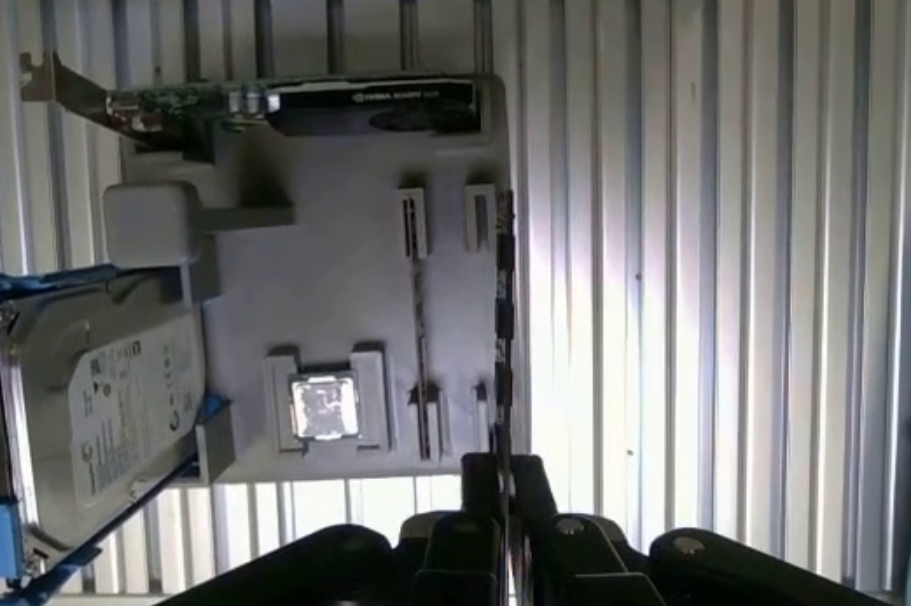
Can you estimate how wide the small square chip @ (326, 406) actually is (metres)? It measures about 0.036 metres.
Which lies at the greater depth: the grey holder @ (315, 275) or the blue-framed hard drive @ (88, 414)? That's the grey holder.
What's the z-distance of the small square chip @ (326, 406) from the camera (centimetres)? The depth is 36.6 centimetres.
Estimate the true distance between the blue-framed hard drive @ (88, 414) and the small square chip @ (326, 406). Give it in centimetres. roughly 12.4 centimetres
